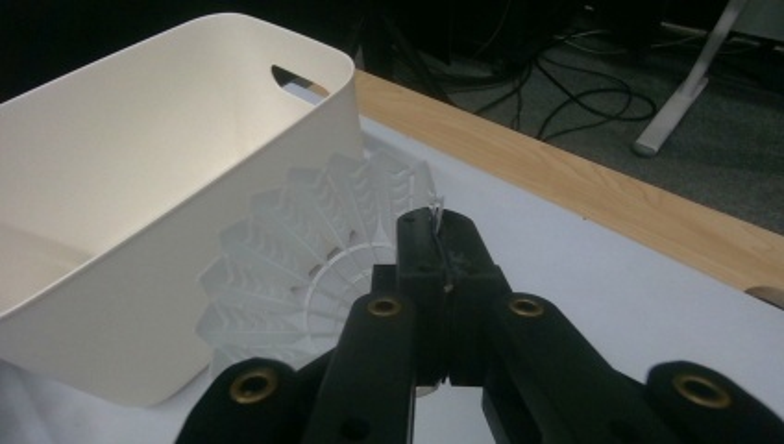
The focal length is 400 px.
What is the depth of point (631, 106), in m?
1.456
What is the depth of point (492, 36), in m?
1.471
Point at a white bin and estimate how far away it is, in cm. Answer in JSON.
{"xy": [145, 143], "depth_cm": 35.2}
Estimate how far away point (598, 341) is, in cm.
28.7
